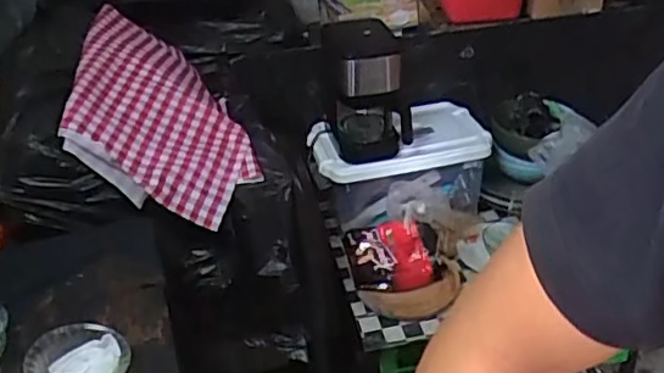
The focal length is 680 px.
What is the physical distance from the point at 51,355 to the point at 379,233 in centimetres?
80.3

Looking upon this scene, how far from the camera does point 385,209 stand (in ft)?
4.958

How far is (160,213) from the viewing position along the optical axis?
1075mm

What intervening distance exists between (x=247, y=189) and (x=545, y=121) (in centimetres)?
79.1

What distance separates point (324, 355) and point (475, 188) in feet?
1.731

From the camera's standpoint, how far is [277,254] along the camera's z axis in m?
1.191

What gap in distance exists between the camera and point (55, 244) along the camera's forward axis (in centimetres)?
103.2

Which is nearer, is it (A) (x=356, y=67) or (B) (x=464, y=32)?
(A) (x=356, y=67)

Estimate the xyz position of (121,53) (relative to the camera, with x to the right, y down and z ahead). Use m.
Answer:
(-0.377, -0.239, 1.196)

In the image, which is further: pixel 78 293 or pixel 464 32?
pixel 464 32

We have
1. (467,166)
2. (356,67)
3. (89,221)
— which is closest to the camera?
(89,221)

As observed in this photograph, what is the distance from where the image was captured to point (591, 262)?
0.293 m

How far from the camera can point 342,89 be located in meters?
1.546

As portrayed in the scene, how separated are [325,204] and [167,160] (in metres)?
0.625

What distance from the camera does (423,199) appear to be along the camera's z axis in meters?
1.539

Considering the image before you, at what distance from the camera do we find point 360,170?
4.754ft

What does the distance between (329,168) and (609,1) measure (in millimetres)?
931

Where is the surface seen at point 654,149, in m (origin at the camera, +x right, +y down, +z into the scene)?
(0.130, -0.015, 0.275)

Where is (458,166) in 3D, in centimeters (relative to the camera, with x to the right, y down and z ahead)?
(29.0, -4.6, 155.7)

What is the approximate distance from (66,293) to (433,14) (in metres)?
1.262

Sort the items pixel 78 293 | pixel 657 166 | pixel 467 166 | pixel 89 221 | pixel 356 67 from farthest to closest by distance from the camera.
pixel 467 166
pixel 356 67
pixel 89 221
pixel 78 293
pixel 657 166

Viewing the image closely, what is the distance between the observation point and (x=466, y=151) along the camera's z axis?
155.4cm
